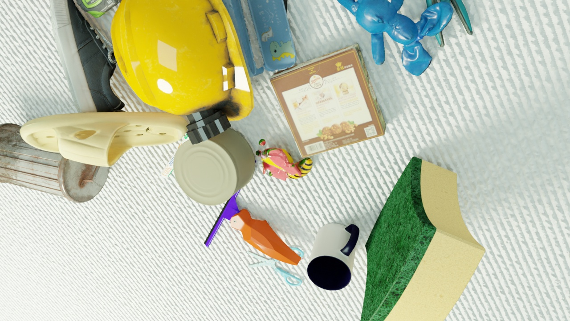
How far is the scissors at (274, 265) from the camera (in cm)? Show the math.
Edges: (247, 252), (303, 252)
Physical size across the view ≈ 11.8 cm
Size in the image = 303 - 247 = 56 px
Focal length ≈ 410 px
Depth = focal length × physical size / size in the image = 410 × 11.8 / 56 = 86.4 cm
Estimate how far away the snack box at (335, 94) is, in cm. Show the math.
Edges: (284, 116), (372, 87)
Physical size across the view ≈ 14.7 cm
Size in the image = √((372 - 284)² + (116 - 87)²) = 93 px
Depth = focal length × physical size / size in the image = 410 × 14.7 / 93 = 64.8 cm
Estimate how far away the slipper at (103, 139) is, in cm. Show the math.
Edges: (20, 135), (186, 131)
Physical size across the view ≈ 28.2 cm
Size in the image = √((186 - 20)² + (135 - 131)²) = 166 px
Depth = focal length × physical size / size in the image = 410 × 28.2 / 166 = 69.7 cm
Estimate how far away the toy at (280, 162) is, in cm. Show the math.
Edges: (255, 152), (310, 171)
Physical size across the view ≈ 10.1 cm
Size in the image = √((310 - 255)² + (171 - 152)²) = 58 px
Depth = focal length × physical size / size in the image = 410 × 10.1 / 58 = 71.4 cm
